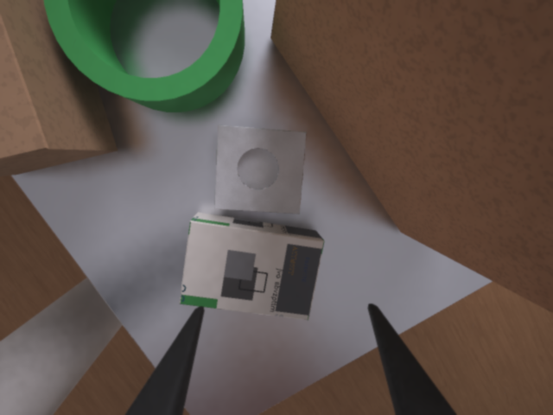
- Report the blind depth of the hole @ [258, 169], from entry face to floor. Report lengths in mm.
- 4 millimeters
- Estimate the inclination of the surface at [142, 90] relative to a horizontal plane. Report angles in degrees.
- 0 degrees
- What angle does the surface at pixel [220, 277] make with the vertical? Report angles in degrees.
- 90 degrees
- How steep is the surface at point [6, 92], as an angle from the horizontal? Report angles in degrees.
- 0 degrees
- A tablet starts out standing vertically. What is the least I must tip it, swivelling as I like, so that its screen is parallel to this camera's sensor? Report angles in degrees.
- 80 degrees
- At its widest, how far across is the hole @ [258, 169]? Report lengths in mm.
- 29 millimeters
